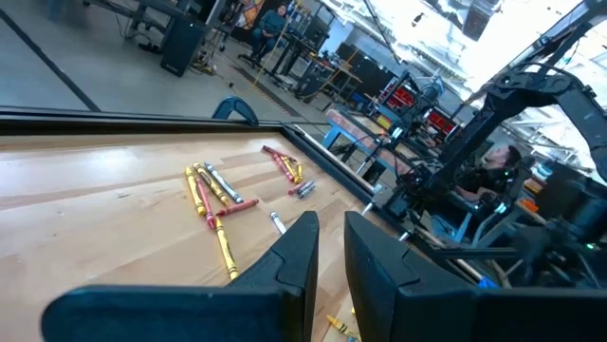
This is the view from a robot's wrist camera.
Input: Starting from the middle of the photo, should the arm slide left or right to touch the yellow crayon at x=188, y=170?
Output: Left
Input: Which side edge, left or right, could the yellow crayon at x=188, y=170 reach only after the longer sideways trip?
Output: Right
